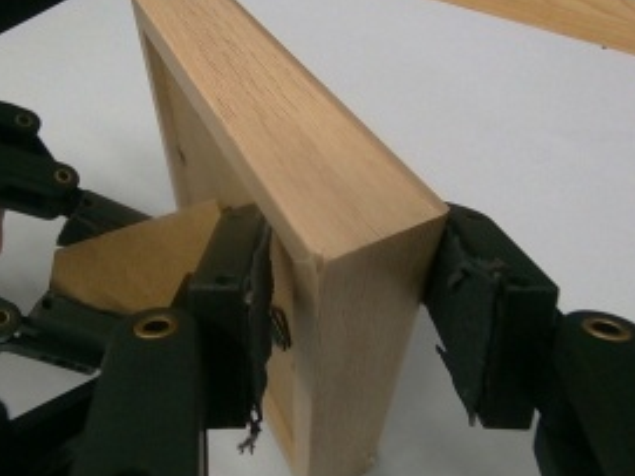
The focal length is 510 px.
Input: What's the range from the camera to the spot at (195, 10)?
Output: Approximately 0.148 m
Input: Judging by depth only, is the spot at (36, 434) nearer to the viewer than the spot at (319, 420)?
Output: Yes
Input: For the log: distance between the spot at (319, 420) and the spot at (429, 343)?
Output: Approximately 0.098 m
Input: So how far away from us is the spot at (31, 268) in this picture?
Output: Approximately 0.247 m
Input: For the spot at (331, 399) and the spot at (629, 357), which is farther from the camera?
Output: The spot at (331, 399)
